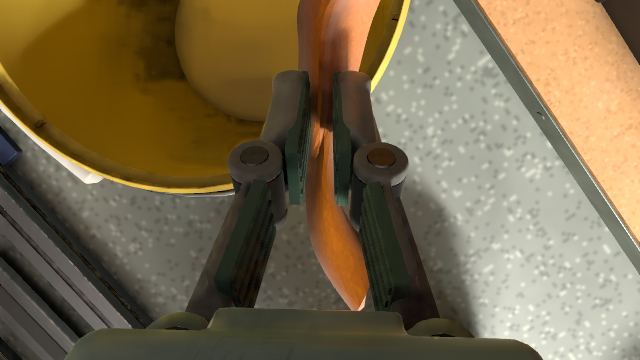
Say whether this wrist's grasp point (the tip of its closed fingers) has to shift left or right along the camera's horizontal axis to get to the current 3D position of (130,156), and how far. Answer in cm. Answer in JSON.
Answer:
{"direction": "left", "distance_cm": 13.3}

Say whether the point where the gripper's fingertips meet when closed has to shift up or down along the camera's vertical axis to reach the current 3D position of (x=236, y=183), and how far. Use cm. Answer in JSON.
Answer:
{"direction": "down", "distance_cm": 2.2}

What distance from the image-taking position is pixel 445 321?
2.77 inches

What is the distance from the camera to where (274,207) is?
10.9 centimetres

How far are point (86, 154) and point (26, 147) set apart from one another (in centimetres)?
35.2

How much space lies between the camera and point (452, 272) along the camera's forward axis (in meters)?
0.52

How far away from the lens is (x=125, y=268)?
53.2 cm

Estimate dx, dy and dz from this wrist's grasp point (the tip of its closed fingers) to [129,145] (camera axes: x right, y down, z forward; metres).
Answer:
(-0.141, -0.005, 0.145)

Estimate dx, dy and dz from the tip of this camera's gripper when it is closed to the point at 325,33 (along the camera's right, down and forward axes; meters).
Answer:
(0.001, -0.028, -0.009)

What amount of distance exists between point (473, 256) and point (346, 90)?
1.510 ft

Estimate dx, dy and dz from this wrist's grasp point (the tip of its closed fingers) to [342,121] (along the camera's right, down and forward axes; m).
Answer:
(0.006, 0.003, -0.020)

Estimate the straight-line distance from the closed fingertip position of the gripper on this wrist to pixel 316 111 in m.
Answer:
0.006

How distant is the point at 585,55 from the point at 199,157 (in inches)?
15.44

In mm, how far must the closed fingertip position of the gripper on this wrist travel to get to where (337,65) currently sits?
29

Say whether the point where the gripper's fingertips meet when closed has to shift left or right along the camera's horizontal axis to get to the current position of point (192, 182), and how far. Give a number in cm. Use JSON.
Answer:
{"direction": "left", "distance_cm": 8.4}

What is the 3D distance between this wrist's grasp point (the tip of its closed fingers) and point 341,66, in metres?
0.03

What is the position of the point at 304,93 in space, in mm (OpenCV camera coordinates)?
(-5, -29, 126)

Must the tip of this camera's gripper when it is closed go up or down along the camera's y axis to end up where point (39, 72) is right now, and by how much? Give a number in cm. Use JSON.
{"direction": "up", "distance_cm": 5.4}

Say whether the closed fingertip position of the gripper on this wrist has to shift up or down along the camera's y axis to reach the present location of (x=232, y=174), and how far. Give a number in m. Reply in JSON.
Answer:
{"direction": "down", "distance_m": 0.019}

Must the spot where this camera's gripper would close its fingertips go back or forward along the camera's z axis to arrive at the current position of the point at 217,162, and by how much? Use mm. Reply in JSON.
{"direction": "forward", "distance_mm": 149}
